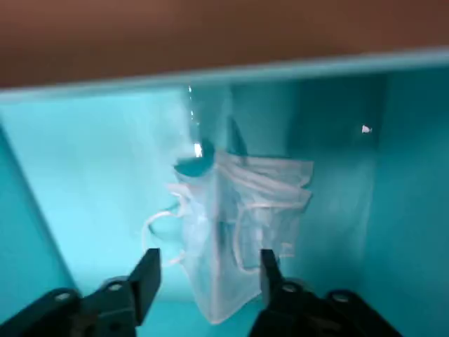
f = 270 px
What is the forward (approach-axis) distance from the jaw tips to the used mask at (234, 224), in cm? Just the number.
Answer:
4.6
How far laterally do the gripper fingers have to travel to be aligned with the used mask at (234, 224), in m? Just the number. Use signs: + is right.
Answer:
0.014
